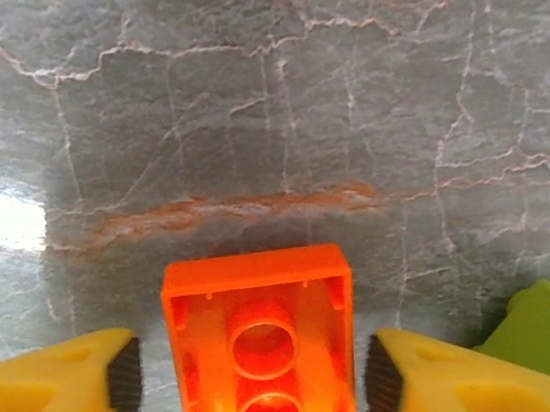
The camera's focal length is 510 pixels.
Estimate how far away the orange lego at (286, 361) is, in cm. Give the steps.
True size ≈ 2.9 cm
Edge pixels: (175, 365), (351, 359)
Apparent size = √((351 − 175)² + (365 − 359)²) = 176 px
Depth = focal length × true size / apparent size = 510 × 2.9 / 176 = 8.4 cm
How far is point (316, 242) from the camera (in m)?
0.098
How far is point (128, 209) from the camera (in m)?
0.093
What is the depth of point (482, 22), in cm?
8.7
